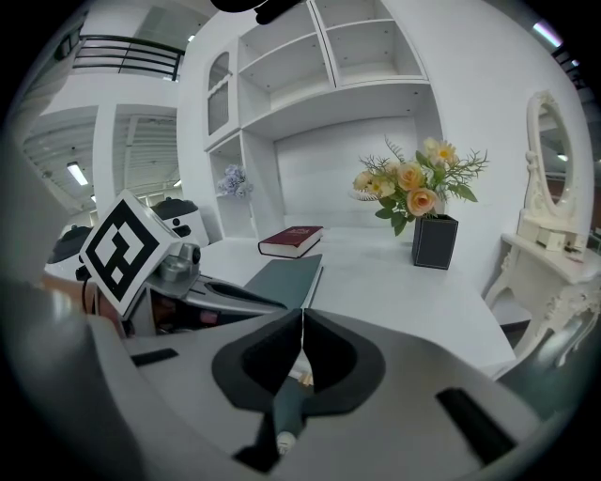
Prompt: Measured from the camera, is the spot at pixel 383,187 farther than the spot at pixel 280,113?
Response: No.

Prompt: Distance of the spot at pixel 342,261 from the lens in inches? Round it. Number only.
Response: 15

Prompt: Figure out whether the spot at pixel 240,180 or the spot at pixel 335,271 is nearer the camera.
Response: spot at pixel 335,271

